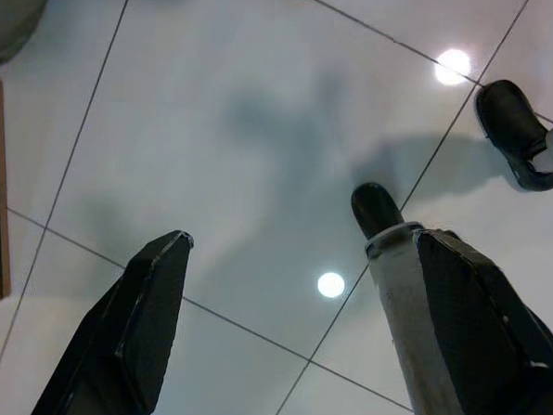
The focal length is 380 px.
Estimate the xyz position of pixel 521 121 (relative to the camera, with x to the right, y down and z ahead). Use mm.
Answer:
(360, -127, 548)

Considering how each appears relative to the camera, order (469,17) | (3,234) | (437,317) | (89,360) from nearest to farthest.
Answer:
1. (89,360)
2. (437,317)
3. (469,17)
4. (3,234)

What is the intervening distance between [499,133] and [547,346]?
0.592 meters

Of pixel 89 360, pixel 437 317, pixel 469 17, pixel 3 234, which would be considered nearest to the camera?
pixel 89 360

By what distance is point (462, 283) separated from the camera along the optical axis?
3.34 inches

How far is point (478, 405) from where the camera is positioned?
78mm

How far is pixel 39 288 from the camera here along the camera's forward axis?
73.9 centimetres

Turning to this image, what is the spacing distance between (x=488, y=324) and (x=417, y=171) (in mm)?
562

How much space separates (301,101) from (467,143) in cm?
26.8

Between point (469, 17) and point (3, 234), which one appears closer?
point (469, 17)

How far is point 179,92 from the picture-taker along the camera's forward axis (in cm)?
62.6

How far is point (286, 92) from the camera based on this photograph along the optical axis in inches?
23.37

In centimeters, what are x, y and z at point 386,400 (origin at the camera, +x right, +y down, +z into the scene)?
(20.0, 35.2, 68.5)

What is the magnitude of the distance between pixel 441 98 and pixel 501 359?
582 millimetres

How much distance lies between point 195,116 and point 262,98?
11.8 centimetres

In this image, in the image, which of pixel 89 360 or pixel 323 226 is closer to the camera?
pixel 89 360

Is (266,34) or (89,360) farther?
(266,34)

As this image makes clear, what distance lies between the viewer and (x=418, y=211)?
60.9 cm

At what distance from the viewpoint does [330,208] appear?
627 millimetres

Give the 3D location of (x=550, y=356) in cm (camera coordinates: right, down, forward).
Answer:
(4.8, 2.6, 6.5)

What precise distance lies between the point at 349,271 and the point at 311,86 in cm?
31.3

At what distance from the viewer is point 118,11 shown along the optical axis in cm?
62.6

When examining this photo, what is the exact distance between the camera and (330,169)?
0.611 m
